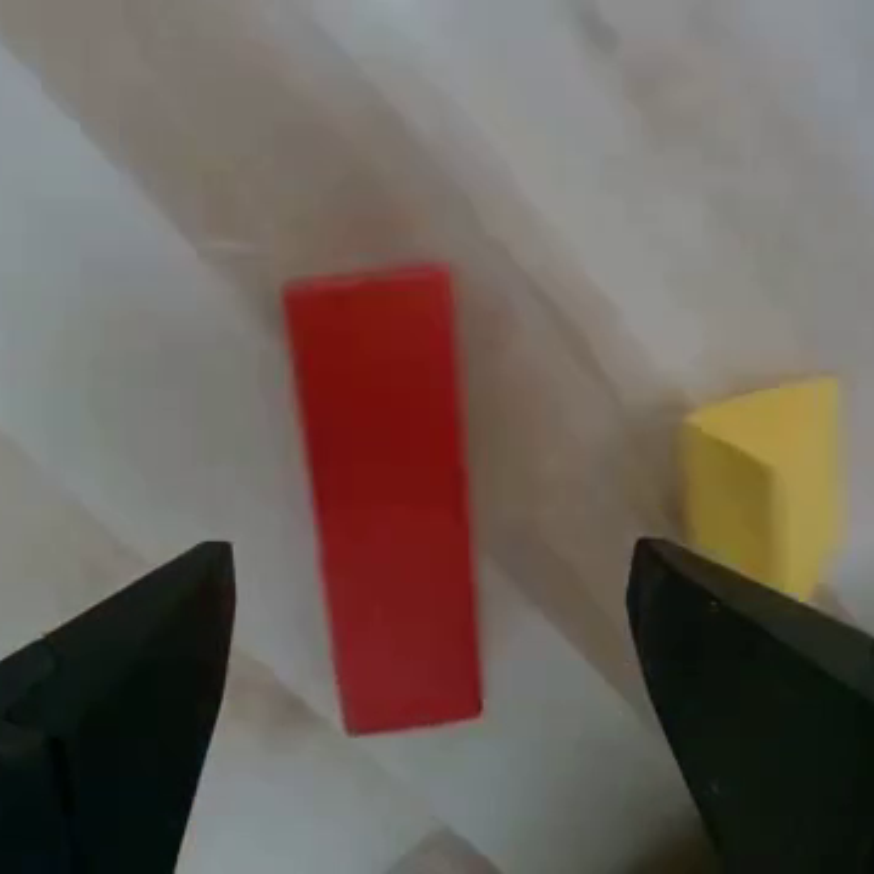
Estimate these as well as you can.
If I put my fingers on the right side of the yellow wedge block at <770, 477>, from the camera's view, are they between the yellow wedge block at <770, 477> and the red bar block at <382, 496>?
no

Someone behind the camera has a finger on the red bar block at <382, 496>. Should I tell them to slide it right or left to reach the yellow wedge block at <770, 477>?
right

